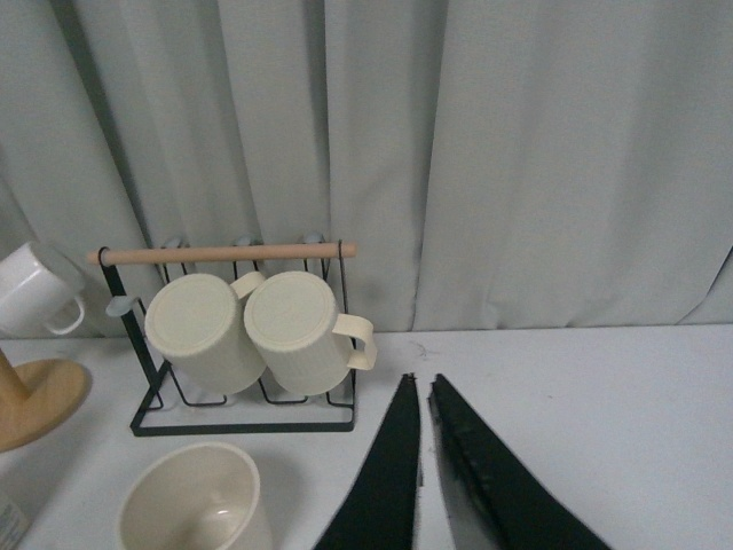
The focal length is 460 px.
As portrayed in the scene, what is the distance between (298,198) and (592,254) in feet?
1.048

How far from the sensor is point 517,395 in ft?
1.601

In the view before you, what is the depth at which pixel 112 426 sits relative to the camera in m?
0.470

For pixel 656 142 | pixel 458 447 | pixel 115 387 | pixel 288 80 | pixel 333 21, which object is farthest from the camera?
pixel 115 387

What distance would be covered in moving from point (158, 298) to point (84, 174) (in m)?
0.162

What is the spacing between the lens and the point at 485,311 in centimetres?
55.0

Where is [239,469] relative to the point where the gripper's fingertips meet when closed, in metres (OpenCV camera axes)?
(-0.103, 0.119, 0.239)

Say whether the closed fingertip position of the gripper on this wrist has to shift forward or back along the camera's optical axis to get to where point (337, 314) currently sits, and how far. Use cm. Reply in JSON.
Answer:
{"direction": "forward", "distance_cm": 26.6}

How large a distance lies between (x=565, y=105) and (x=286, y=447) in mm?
406

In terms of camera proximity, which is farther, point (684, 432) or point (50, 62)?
point (684, 432)

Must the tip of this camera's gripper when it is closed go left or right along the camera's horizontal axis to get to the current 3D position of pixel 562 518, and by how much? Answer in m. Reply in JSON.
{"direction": "right", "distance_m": 0.018}

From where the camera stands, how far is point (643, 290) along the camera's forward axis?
1.712ft

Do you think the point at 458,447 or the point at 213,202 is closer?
the point at 458,447

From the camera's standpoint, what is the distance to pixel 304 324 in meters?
0.355

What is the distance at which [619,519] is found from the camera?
1.223 ft

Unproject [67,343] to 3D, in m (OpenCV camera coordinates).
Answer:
(-0.392, 0.082, 0.590)

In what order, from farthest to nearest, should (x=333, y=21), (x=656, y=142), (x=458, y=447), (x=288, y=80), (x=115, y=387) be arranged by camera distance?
(x=115, y=387)
(x=656, y=142)
(x=288, y=80)
(x=333, y=21)
(x=458, y=447)

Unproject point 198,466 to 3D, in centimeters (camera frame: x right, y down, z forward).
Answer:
(-12.9, 14.3, 34.8)

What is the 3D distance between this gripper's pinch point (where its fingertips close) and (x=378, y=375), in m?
0.428

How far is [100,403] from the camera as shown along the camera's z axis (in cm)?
49.6

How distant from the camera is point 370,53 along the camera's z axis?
36.7 cm

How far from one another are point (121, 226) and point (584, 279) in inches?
19.87

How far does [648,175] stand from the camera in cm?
43.5

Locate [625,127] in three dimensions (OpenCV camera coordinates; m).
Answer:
(0.235, -0.139, 0.410)

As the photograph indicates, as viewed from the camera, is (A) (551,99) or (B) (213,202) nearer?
(A) (551,99)

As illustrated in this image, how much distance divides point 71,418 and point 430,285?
0.411 m

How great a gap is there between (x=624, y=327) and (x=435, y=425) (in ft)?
1.917
